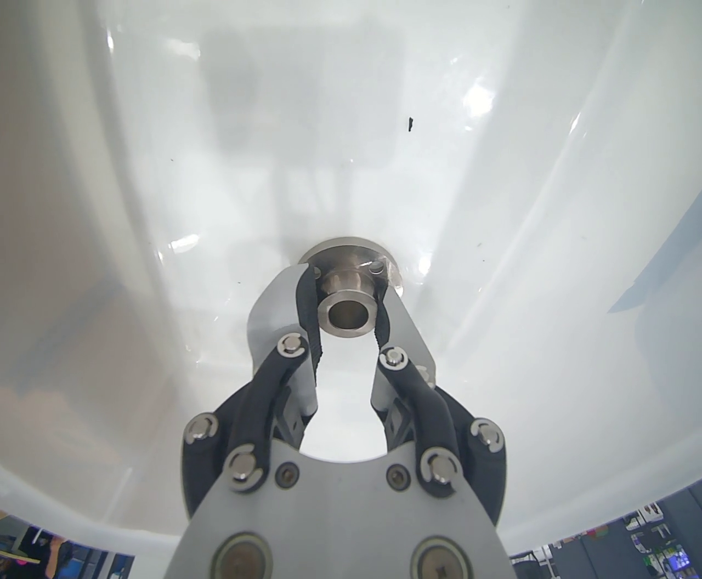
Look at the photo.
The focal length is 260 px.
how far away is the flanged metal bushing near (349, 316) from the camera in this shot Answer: 12.7 cm
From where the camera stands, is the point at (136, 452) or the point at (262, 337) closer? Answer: The point at (262, 337)
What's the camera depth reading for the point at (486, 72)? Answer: 8.4 cm
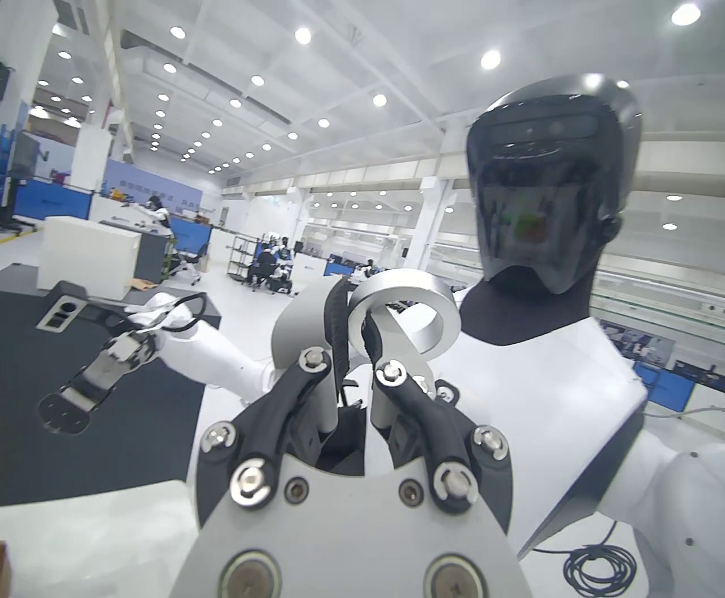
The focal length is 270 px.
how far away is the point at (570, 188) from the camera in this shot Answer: 24.9 cm
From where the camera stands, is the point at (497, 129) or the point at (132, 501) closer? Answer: The point at (497, 129)
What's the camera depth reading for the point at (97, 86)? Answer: 523.5 cm
